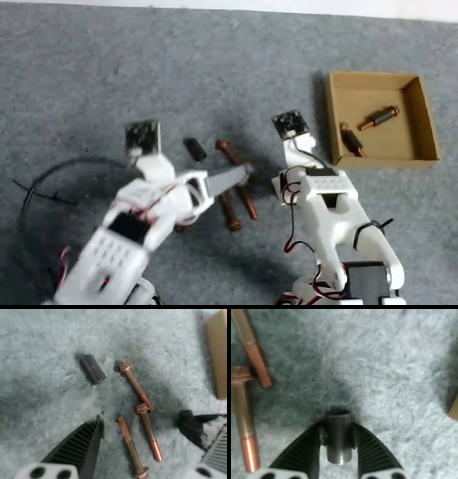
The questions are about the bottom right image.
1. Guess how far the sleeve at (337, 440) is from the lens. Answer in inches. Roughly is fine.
4 in
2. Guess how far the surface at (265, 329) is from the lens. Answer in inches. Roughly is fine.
4 in
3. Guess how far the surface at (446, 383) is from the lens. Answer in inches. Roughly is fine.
5 in
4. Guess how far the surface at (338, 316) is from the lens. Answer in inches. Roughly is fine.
4 in
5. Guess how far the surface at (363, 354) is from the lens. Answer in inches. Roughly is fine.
4 in
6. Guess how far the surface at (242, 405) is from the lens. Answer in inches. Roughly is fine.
4 in
